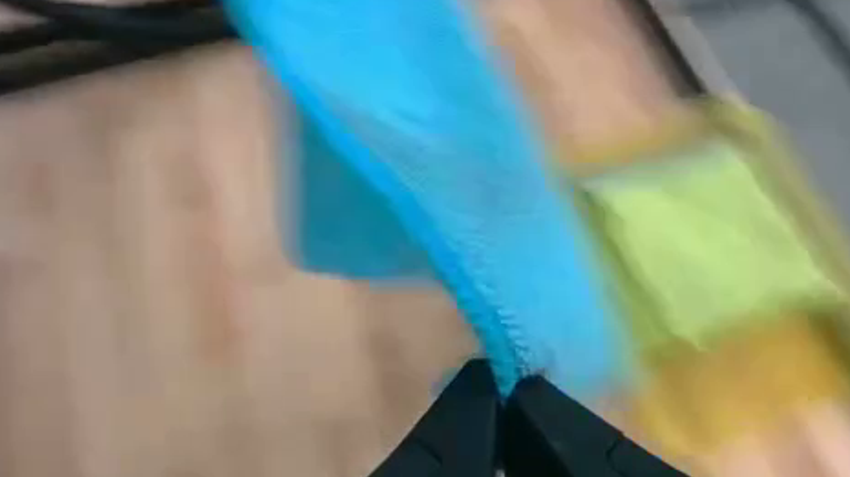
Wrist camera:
The width across the lime green towel works out to 14.1 cm.
Along the camera's viewing axis, the lime green towel is 45.5 cm out.
